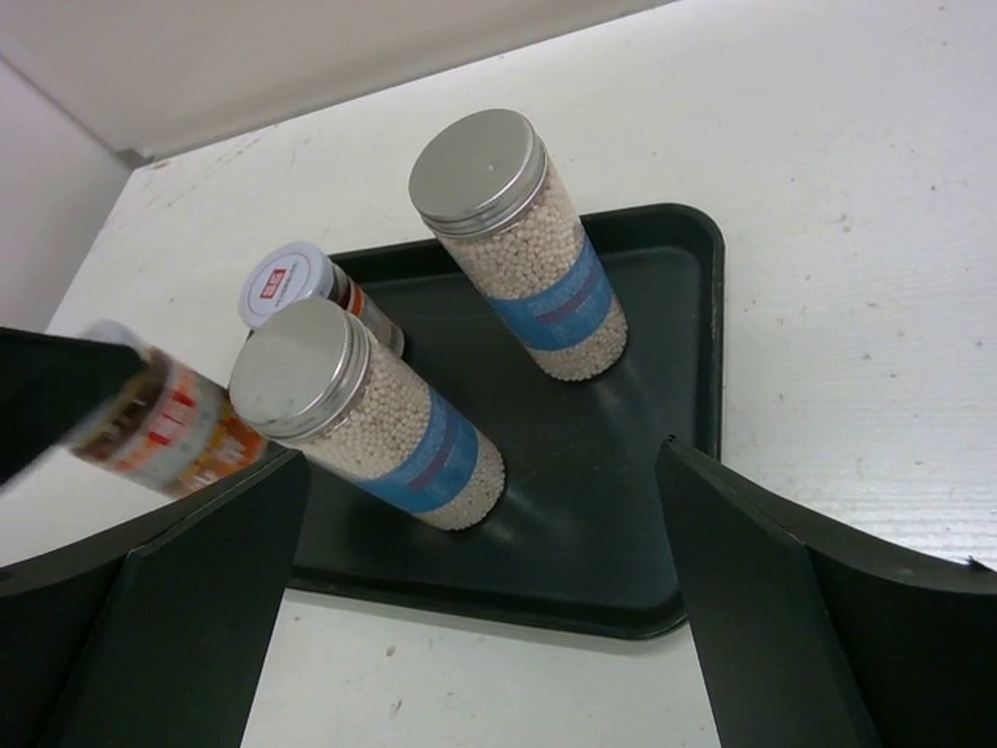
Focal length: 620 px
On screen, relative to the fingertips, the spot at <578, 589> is lower.
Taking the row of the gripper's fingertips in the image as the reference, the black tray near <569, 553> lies below it.
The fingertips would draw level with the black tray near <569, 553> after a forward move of 5.1 cm.
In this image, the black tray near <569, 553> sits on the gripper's right.
